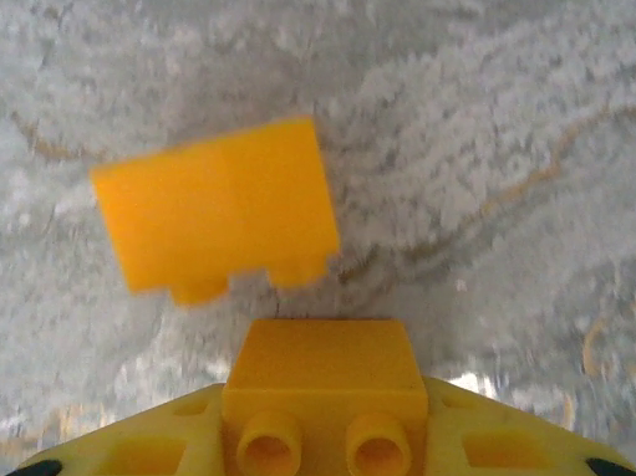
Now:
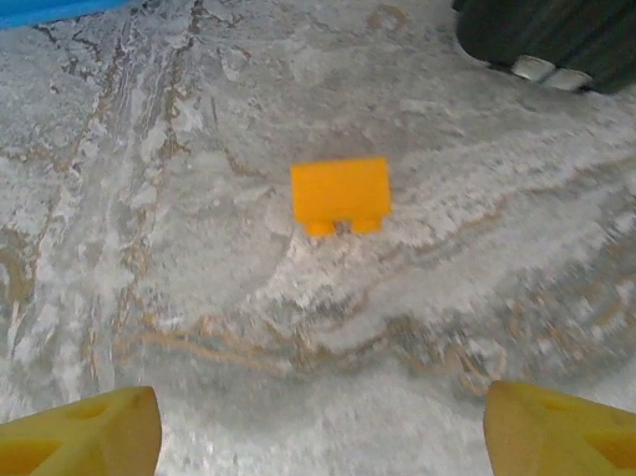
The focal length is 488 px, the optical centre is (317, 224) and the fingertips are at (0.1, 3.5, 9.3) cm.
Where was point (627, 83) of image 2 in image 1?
out of view
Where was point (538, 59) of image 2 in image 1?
out of view
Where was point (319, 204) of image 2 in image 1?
[172, 251]
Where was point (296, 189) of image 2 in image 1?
[114, 229]
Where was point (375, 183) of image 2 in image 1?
[291, 189]
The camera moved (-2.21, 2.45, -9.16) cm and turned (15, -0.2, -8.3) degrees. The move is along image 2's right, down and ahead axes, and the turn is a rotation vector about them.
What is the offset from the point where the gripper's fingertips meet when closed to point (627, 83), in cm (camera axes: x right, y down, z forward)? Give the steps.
In image 1: out of view, so can't triangulate
Estimated depth ≈ 15.5 cm
Right of the camera ≈ 10.0 cm
Down from the camera ≈ -4.5 cm
Offset = (right, down, depth) − fingertips = (10.0, -4.5, 15.5) − (0.1, 3.5, 9.3) = (9.9, -8.0, 6.2) cm
Would closing now pinch that exact spot? no
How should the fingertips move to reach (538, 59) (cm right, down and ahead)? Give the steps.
In image 1: out of view, so can't triangulate
Estimated depth ≈ 15.4 cm
Right of the camera = (x − centre x) × depth ÷ focal length = (538 − 317) × 15.4 ÷ 488 = 7.0 cm
Down from the camera = (y − centre y) × depth ÷ focal length = (59 − 224) × 15.4 ÷ 488 = -5.2 cm
Offset = (right, down, depth) − fingertips = (7.0, -5.2, 15.4) − (0.1, 3.5, 9.3) = (6.9, -8.7, 6.1) cm
Would closing now pinch that exact spot? no
